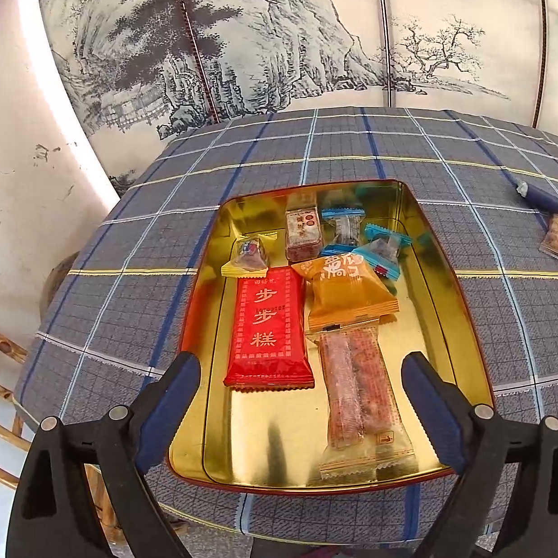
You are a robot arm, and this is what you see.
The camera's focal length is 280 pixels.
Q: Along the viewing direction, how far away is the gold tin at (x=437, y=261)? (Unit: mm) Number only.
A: 186
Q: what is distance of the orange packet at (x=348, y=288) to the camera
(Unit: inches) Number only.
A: 7.7
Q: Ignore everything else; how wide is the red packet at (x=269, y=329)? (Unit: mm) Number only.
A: 53
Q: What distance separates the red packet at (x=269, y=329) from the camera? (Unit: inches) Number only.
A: 7.8
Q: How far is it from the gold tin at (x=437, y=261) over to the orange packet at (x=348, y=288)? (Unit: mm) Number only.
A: 70
